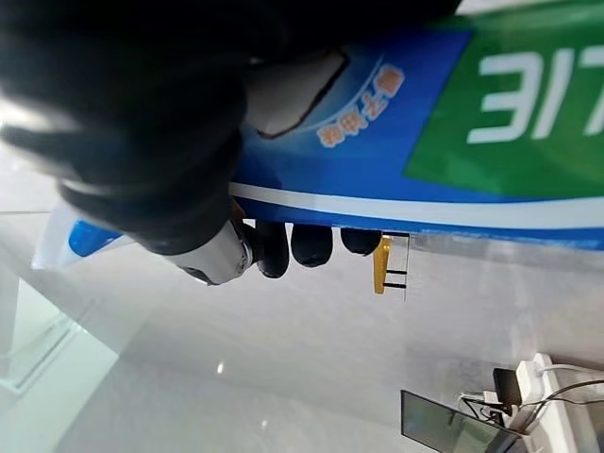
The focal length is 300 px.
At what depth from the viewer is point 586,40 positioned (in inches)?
2.10

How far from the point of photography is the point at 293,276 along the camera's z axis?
34.40 inches

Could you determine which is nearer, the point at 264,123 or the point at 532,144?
the point at 532,144

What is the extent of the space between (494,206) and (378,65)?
4.9cm

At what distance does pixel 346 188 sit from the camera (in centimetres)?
8.7

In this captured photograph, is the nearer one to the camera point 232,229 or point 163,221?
point 163,221

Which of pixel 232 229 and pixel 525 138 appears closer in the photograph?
pixel 525 138

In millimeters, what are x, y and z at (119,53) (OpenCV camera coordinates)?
(-28, -32, 50)

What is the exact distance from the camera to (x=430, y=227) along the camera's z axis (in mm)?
82

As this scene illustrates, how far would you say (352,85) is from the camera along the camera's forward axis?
0.076m

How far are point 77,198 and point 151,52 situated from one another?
0.118ft

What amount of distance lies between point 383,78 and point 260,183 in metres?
0.046

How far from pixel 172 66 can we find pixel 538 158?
0.080 meters

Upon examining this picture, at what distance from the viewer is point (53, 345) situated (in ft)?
5.570

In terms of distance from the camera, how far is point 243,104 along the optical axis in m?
0.075

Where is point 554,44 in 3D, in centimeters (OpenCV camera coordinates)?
(5.2, -3.8, 5.6)

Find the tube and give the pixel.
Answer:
(452, 122)

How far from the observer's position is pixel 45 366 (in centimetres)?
163.8
